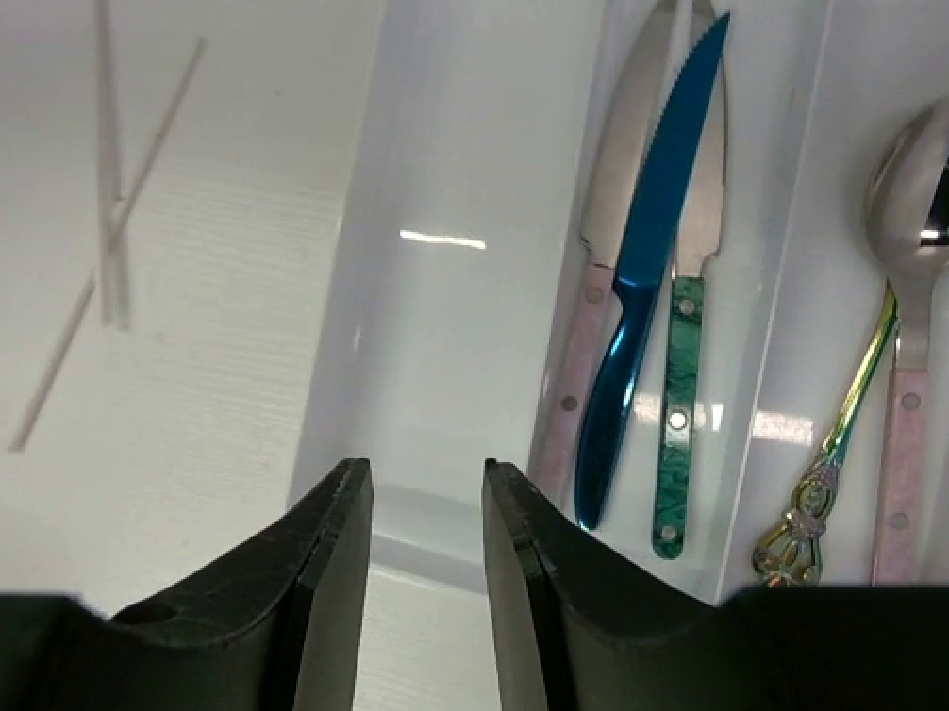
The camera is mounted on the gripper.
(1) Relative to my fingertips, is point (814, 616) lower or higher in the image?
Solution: In the image, point (814, 616) appears lower than the fingertips.
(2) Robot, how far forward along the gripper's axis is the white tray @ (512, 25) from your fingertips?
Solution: The white tray is 24.0 centimeters ahead.
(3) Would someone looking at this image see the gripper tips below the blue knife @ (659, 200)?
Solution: Yes.
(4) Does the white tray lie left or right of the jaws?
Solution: My answer: right.
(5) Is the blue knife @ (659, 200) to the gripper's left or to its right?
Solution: For the blue knife, it's right.
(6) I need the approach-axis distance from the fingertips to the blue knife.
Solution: 16.7 centimeters or so.
